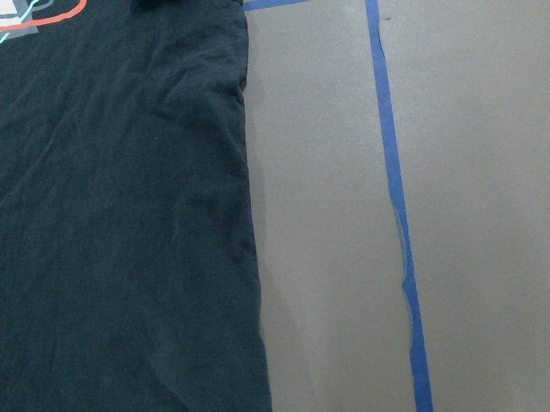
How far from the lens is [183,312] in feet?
0.90

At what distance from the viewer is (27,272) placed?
0.31 metres

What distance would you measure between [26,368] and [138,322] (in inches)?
3.56

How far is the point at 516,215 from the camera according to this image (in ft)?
0.86

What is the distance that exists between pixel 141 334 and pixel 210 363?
0.185 feet

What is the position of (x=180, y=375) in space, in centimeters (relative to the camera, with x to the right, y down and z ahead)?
(-6.3, 11.3, 26.2)

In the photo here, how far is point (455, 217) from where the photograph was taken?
27.0 cm

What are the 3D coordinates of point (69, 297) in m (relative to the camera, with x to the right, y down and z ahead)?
(-0.154, 0.069, 0.296)

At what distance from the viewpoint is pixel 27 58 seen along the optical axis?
14.91 inches

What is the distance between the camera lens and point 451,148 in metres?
0.28

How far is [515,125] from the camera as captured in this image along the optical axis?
0.28 m

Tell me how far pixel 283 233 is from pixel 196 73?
15.8 centimetres

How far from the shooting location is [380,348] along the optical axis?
252 millimetres

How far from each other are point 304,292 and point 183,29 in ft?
0.84

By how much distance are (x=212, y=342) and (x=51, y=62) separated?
11.91 inches

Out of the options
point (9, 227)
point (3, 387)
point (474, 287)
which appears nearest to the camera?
point (474, 287)

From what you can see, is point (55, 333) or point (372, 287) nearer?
point (372, 287)

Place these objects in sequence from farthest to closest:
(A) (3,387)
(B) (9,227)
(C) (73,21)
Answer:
(C) (73,21)
(B) (9,227)
(A) (3,387)

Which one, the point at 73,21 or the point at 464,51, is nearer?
the point at 464,51

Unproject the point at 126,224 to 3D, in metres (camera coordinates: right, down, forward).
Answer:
(-0.115, 0.015, 0.307)

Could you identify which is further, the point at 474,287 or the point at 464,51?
the point at 464,51

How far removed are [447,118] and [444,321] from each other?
14.5 centimetres

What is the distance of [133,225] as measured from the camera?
306 millimetres
